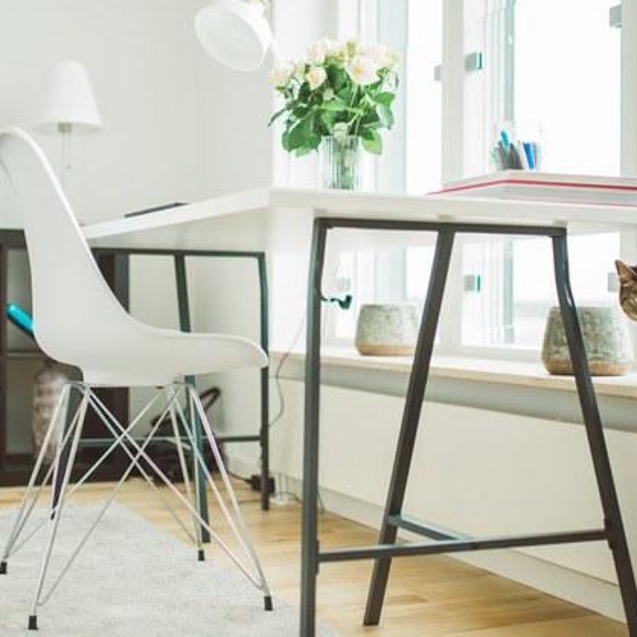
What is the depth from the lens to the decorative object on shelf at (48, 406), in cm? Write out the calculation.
Edges: (55, 361), (43, 461)
Actual span across the view ≈ 35.0 cm
Span in pixels = √((55 - 43)² + (461 - 361)²) = 101 px
Focal length ≈ 1010 px
Depth = focal length × actual span / span in pixels = 1010 × 35.0 / 101 = 350.0 cm
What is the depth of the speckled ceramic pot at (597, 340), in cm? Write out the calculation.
Edges: (541, 347), (633, 347)
Actual span across the view ≈ 17.9 cm
Span in pixels = 633 - 541 = 92 px
Depth = focal length × actual span / span in pixels = 1010 × 17.9 / 92 = 196.5 cm
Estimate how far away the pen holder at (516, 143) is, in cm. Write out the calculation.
Edges: (491, 147), (544, 147)
Actual span across the view ≈ 9.6 cm
Span in pixels = 544 - 491 = 53 px
Depth = focal length × actual span / span in pixels = 1010 × 9.6 / 53 = 182.9 cm
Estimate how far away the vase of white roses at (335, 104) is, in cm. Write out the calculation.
Edges: (346, 37), (346, 189)
Actual span across the view ≈ 30.5 cm
Span in pixels = 189 - 37 = 152 px
Depth = focal length × actual span / span in pixels = 1010 × 30.5 / 152 = 202.7 cm
